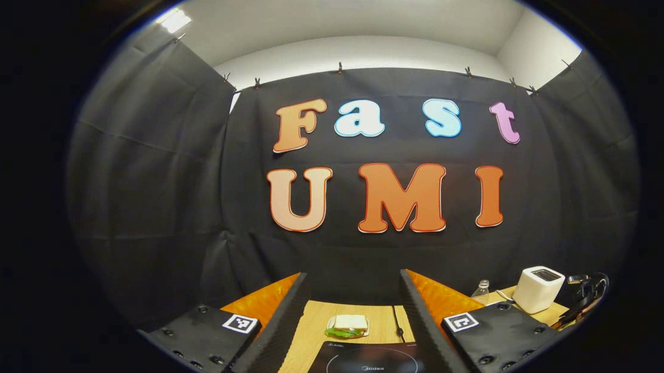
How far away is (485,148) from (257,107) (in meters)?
1.158

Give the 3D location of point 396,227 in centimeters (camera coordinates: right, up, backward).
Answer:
(23.5, -17.4, -66.3)

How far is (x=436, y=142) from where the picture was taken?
66.4 cm

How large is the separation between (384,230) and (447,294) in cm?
60.9

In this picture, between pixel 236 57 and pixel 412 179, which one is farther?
pixel 236 57

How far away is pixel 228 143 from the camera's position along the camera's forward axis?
942mm

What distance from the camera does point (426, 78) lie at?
0.720 meters

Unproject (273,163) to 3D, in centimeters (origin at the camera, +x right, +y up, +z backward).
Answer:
(-26.6, 11.8, -84.6)

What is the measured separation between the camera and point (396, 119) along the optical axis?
0.723m

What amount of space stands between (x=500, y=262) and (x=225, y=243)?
126.6 cm

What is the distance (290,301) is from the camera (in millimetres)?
98

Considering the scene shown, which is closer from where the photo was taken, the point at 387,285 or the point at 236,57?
the point at 387,285

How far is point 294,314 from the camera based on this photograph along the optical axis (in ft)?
0.319

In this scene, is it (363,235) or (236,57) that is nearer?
(363,235)

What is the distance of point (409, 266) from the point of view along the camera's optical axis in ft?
2.073

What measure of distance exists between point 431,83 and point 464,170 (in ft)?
1.649

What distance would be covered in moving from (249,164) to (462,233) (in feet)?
3.301

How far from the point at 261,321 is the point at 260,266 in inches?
34.15

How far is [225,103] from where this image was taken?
37.08 inches

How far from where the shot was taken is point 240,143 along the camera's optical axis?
3.005ft

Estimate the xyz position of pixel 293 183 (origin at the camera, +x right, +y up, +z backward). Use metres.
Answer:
(-0.165, 0.014, -0.803)
